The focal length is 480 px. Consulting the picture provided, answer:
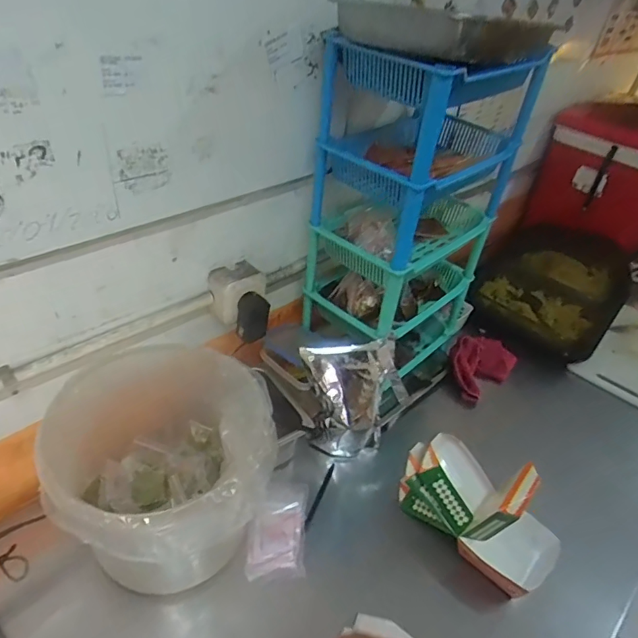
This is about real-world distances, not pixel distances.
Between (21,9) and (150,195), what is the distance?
21.9 cm

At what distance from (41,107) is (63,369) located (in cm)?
32.7

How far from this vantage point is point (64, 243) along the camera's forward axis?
555 millimetres

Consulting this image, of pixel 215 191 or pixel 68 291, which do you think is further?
pixel 215 191

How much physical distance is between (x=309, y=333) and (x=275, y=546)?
0.378 meters

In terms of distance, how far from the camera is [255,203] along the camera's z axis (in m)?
0.744

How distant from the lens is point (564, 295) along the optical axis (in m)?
1.241

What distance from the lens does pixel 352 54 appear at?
0.616 metres

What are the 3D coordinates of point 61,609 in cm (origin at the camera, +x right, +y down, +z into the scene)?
(-37.7, 42.5, 70.4)

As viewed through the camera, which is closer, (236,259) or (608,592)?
(236,259)

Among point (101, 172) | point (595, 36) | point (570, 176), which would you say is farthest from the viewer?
point (570, 176)

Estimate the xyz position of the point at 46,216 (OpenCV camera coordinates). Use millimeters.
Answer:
(-298, -112, 526)

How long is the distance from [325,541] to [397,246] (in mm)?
809

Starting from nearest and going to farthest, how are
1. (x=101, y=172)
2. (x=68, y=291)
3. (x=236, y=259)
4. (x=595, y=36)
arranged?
(x=101, y=172), (x=68, y=291), (x=236, y=259), (x=595, y=36)

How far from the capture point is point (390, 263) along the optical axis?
29.05 inches

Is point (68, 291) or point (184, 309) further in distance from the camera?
point (184, 309)

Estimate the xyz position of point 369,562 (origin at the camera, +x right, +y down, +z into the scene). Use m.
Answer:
(0.129, 0.627, 1.236)

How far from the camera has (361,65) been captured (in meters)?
0.616

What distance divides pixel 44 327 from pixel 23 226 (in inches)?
5.48

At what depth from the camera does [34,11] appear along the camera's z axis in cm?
42.7

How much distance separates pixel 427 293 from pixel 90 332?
62.3cm

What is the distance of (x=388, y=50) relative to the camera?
0.574 meters

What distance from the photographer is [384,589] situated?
1.253m
